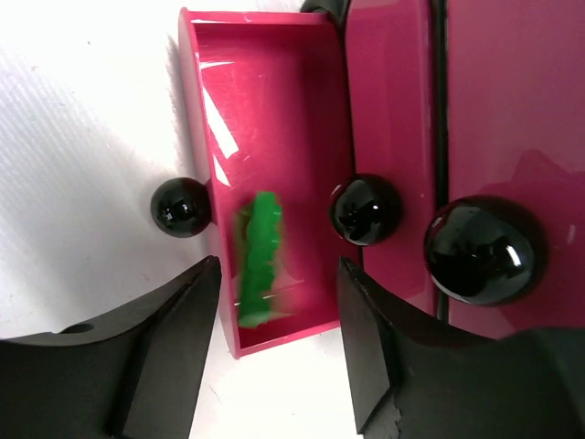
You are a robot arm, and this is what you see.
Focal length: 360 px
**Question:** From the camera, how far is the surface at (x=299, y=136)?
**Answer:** The camera sees the surface at (x=299, y=136) at a depth of 214 millimeters.

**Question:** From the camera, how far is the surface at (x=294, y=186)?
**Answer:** The camera sees the surface at (x=294, y=186) at a depth of 220 millimeters.

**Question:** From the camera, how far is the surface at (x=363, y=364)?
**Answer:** The camera sees the surface at (x=363, y=364) at a depth of 97 millimeters.

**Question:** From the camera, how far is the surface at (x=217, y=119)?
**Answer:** The camera sees the surface at (x=217, y=119) at a depth of 196 millimeters.

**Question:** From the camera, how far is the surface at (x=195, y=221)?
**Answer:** The camera sees the surface at (x=195, y=221) at a depth of 173 millimeters.

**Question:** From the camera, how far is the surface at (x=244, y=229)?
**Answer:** The camera sees the surface at (x=244, y=229) at a depth of 214 millimeters.

